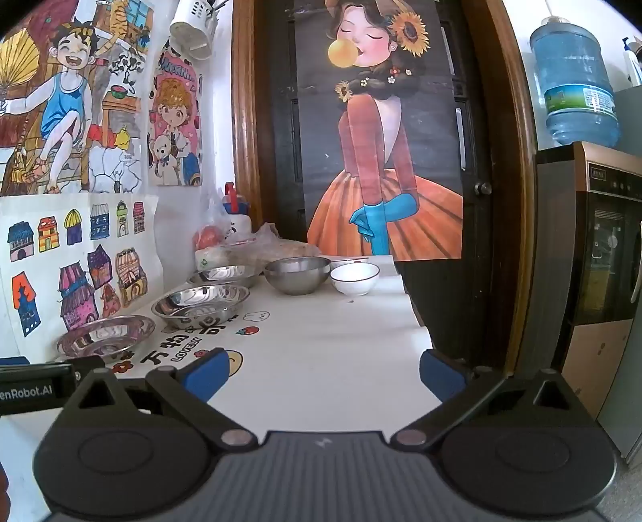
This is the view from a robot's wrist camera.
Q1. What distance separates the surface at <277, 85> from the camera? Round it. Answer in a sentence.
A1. The camera's distance to the surface at <277, 85> comes out to 96 cm.

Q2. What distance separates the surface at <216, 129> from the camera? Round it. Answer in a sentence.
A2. The camera's distance to the surface at <216, 129> comes out to 81 cm.

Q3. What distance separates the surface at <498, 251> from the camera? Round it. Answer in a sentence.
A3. The camera's distance to the surface at <498, 251> comes out to 100 cm.

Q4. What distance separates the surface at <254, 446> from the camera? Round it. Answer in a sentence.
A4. The camera's distance to the surface at <254, 446> comes out to 5 cm.

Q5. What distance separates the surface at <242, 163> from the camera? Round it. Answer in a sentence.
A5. The camera's distance to the surface at <242, 163> comes out to 83 cm.

